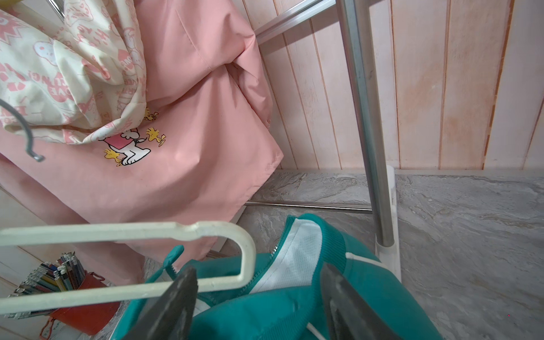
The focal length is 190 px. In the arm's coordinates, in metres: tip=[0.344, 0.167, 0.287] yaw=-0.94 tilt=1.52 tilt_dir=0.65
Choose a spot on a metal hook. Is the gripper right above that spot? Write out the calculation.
Metal hook: pixel (38, 157)
Spot straight below the gripper: below the picture
Error right in the picture ≈ -0.298 m
Error up in the picture ≈ 0.177 m
Picture right, in the arm's axes = (cos(yaw), sin(yaw)) = (cos(-0.94), sin(-0.94)) = (0.590, -0.808)
Picture up, in the arm's axes = (-sin(yaw), cos(yaw)) = (0.808, 0.590)
Move = error right * picture right + error up * picture up = -0.298 * (0.590, -0.808) + 0.177 * (0.808, 0.590) = (-0.033, 0.345) m
Target = tip + move = (0.344, 0.167) + (-0.033, 0.345) = (0.311, 0.512) m
Distance to move = sqrt((-0.033)^2 + 0.345^2) = 0.347 m
Lined up (within 0.02 m)? 0.347 >= 0.02, so no
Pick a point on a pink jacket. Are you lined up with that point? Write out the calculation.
Pink jacket: pixel (201, 152)
Spot straight below the gripper: below the picture
Error right in the picture ≈ -0.129 m
Error up in the picture ≈ 0.263 m
Picture right, in the arm's axes = (cos(yaw), sin(yaw)) = (cos(-0.94), sin(-0.94)) = (0.590, -0.808)
Picture up, in the arm's axes = (-sin(yaw), cos(yaw)) = (0.808, 0.590)
Move = error right * picture right + error up * picture up = -0.129 * (0.590, -0.808) + 0.263 * (0.808, 0.590) = (0.136, 0.259) m
Target = tip + move = (0.344, 0.167) + (0.136, 0.259) = (0.480, 0.426) m
Distance to move = sqrt(0.136^2 + 0.259^2) = 0.293 m
Lined up (within 0.02 m)? 0.293 >= 0.02, so no
